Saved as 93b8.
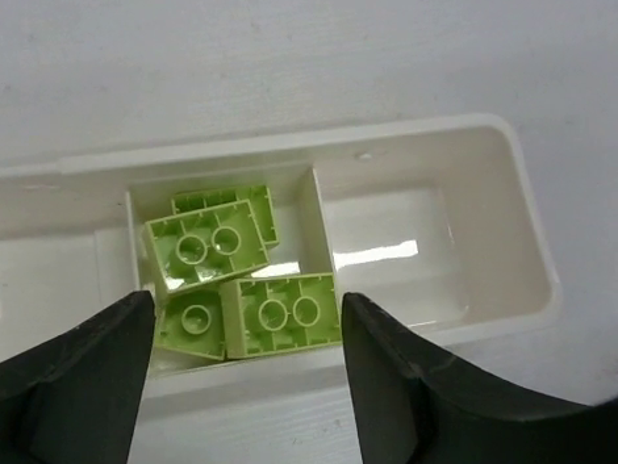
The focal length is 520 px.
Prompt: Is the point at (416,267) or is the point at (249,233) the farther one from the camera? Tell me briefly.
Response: It would be the point at (416,267).

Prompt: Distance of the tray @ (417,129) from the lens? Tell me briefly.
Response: Looks like 23.3 cm.

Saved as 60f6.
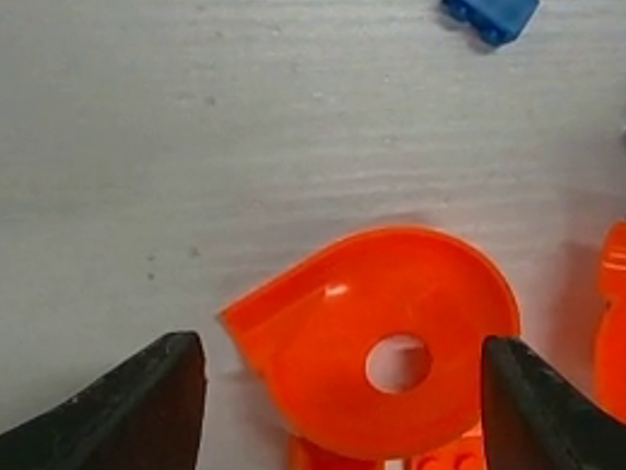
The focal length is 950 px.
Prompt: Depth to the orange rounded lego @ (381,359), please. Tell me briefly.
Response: Roughly 18.5 cm from the viewpoint.

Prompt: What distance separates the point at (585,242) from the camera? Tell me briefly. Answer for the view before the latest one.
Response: Close to 30.5 cm.

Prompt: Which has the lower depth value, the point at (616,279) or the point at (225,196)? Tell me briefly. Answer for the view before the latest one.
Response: Looks like the point at (225,196).

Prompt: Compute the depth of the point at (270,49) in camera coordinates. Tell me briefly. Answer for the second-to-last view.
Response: About 30.3 cm.

